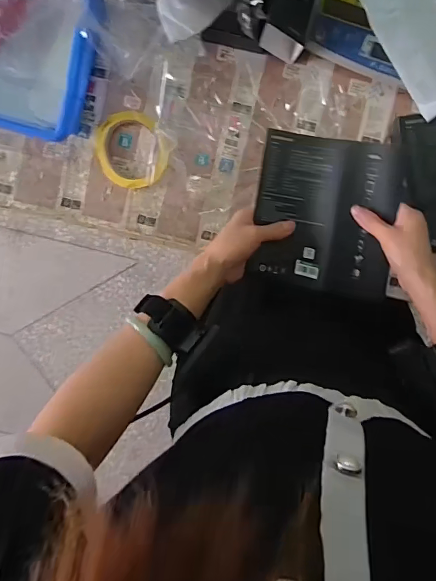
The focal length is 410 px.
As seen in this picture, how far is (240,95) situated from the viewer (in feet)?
1.779

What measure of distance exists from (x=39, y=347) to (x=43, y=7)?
4.479 ft

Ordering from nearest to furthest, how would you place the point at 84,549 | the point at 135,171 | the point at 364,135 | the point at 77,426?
1. the point at 84,549
2. the point at 77,426
3. the point at 364,135
4. the point at 135,171

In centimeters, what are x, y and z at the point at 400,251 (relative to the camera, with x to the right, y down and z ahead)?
(19.3, -4.4, 39.8)

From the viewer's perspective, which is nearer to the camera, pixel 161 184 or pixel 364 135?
pixel 364 135

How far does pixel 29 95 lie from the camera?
58.8 cm

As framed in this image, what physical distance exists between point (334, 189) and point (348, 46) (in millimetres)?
203

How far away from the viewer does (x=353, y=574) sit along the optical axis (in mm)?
188

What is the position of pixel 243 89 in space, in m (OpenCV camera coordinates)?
(0.038, -0.290, 0.538)

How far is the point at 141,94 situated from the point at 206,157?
131mm

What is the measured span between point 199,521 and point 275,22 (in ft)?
1.433

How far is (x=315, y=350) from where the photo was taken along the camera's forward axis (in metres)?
0.477

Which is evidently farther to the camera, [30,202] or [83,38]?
[30,202]

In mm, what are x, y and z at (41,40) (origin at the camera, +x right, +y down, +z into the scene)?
(-230, -343, 552)

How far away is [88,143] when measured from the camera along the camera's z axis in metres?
0.614

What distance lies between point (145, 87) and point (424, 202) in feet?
1.392

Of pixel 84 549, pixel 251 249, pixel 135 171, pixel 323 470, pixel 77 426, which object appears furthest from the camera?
pixel 135 171

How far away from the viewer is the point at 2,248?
5.421 feet

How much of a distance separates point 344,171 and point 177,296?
22.8cm

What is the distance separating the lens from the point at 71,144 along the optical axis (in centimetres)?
61.7

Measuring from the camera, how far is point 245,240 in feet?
1.484

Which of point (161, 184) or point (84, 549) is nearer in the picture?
point (84, 549)

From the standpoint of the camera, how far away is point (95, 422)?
16.35 inches
